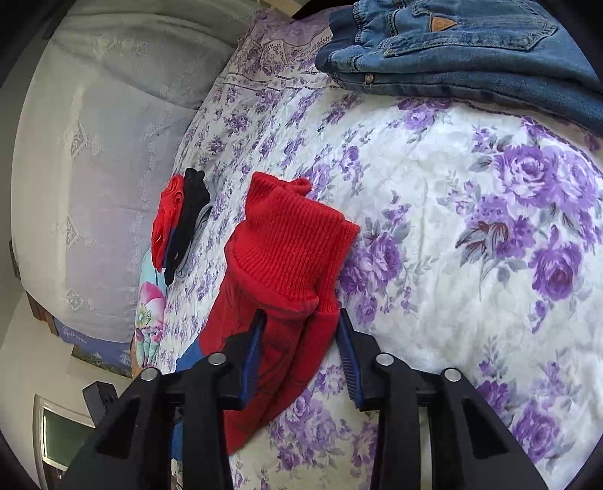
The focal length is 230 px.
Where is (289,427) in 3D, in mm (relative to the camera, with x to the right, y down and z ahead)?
(-8, 101, 110)

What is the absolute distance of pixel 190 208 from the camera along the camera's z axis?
1.583 ft

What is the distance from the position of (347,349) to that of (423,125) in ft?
0.386

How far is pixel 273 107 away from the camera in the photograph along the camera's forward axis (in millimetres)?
388

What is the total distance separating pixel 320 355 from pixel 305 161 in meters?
0.164

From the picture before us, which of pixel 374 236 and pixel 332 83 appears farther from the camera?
pixel 332 83

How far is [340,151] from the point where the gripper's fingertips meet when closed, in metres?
0.119

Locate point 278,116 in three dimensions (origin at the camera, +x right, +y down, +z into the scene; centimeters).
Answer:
(-4.0, -22.8, 32.6)

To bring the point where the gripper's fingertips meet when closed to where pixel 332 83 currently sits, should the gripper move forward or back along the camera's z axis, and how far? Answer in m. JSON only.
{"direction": "forward", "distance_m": 0.085}

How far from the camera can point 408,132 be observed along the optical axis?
106 mm

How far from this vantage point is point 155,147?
61.3 cm

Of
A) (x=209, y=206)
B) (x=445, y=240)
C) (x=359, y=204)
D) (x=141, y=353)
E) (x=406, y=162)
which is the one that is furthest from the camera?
(x=141, y=353)

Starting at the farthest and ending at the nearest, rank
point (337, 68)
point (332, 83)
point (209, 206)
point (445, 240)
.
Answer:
point (209, 206), point (332, 83), point (337, 68), point (445, 240)

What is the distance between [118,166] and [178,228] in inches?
19.28

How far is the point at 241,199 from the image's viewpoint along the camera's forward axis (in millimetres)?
346

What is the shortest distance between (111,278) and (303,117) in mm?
1193

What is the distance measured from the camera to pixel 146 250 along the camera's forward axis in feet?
2.907

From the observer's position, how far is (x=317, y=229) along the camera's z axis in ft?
0.322

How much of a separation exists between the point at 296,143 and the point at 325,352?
0.213 meters

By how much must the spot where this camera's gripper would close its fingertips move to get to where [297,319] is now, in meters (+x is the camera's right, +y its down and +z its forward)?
(-0.004, -0.009, -0.029)

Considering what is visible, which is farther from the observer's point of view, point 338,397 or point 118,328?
point 118,328

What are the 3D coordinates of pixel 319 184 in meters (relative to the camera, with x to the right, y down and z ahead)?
(0.012, -0.053, 0.163)

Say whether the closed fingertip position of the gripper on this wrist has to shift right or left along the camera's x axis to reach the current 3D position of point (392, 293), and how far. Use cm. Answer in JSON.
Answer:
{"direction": "right", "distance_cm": 3.5}

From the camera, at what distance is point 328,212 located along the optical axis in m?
0.097

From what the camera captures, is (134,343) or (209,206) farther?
(134,343)

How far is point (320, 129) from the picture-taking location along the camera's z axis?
0.196 meters

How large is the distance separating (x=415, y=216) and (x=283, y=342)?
0.269ft
